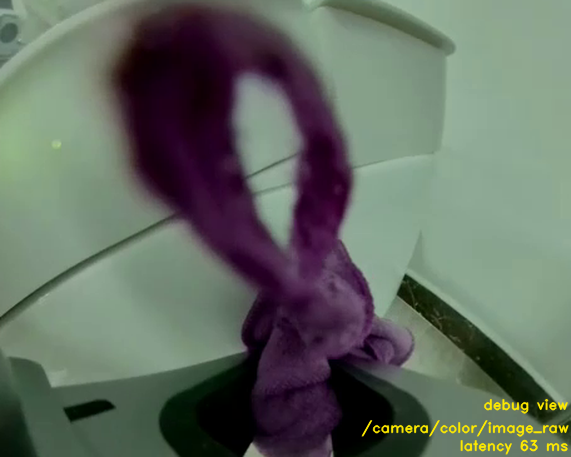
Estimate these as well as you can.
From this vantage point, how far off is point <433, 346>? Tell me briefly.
Depth: 34.6 cm.
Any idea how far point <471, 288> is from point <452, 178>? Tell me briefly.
23.5 cm
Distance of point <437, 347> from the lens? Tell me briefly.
Depth: 34.1 cm.
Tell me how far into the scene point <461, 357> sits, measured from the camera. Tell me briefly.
29.9 cm.
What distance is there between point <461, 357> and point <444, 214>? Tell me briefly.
Somewhere around 37.5 cm.
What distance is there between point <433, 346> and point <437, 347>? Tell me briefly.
About 1.2 cm, straight-line.
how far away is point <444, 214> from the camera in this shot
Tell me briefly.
About 32.5 cm.
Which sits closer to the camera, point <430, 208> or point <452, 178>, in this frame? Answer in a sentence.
The nearer one is point <452, 178>.
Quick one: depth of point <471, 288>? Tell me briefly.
Roughly 28.5 cm.
